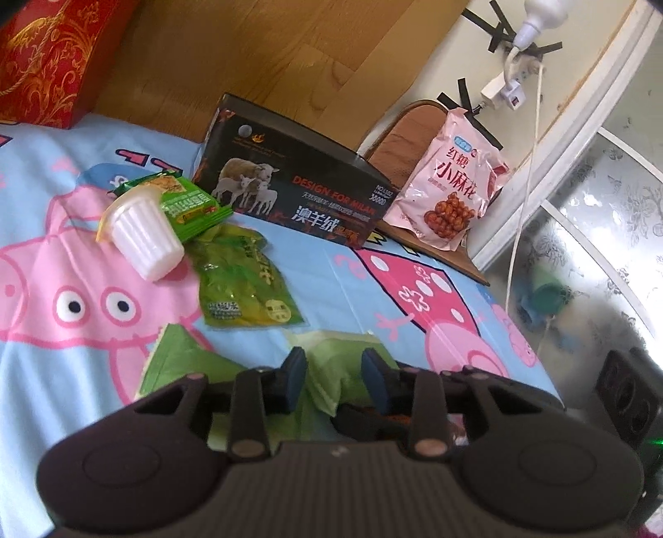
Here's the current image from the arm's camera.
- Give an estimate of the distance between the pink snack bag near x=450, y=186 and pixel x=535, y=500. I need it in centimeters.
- roughly 50 centimeters
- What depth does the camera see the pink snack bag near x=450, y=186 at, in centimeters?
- roughly 47 centimeters
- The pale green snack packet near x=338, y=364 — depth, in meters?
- roughly 0.16 meters
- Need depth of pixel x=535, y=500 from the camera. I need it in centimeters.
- roughly 4 centimeters
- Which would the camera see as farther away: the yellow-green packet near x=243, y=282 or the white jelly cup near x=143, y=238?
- the yellow-green packet
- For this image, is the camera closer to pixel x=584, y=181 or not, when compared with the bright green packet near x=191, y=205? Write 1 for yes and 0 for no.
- 0
